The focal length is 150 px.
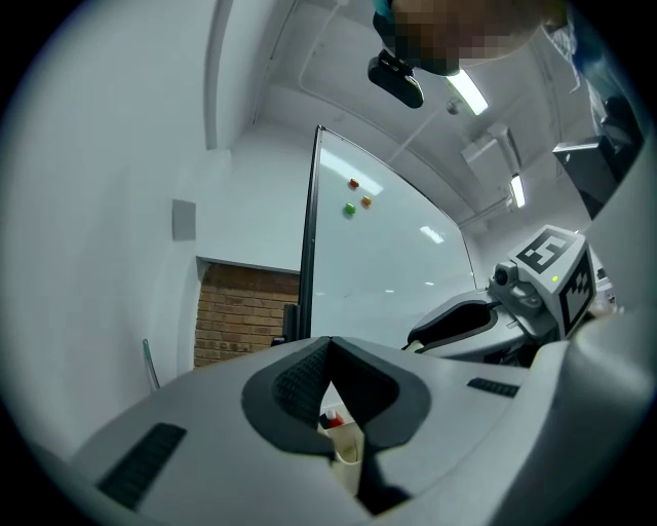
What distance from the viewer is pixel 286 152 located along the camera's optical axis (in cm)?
128.9

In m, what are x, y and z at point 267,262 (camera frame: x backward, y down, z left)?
(-0.947, 0.002, 0.392)

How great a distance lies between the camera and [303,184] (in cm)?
125.6

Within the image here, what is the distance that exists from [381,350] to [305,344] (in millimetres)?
48

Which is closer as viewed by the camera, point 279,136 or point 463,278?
point 463,278

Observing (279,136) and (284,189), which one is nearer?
(284,189)

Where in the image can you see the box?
(349, 449)

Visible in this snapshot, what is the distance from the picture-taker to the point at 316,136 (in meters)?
0.403

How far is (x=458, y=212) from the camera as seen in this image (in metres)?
2.678

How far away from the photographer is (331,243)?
295 millimetres

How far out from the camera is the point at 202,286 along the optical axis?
81.9 centimetres

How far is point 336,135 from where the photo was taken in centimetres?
45.3

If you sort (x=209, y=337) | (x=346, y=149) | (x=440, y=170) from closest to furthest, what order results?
(x=346, y=149) → (x=209, y=337) → (x=440, y=170)

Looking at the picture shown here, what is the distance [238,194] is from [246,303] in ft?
2.499

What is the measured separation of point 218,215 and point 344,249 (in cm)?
98.1

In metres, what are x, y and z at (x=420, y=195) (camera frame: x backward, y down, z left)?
(-0.666, -0.329, -0.450)

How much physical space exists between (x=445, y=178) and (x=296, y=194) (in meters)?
2.447

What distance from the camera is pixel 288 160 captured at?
1267 mm
